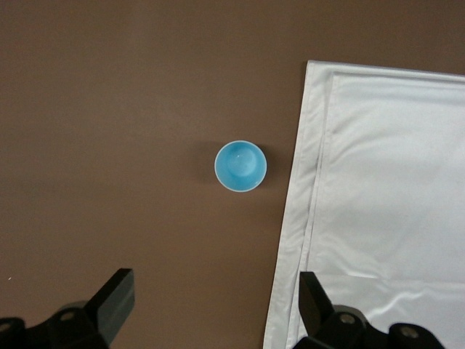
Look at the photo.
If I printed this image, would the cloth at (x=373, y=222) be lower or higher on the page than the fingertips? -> The cloth at (x=373, y=222) is higher in the image.
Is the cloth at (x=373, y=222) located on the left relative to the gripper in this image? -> no
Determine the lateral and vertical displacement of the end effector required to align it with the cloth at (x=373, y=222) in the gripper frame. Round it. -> Aligning the claw with the cloth at (x=373, y=222) in the tool frame takes 26 centimetres right and 5 centimetres down.
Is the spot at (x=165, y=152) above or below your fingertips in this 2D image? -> The spot at (x=165, y=152) appears above the fingertips in the 2D image.
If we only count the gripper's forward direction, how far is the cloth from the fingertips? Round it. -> Only counting the approach direction, the cloth is forward of the fingertip plane by 33 centimetres.
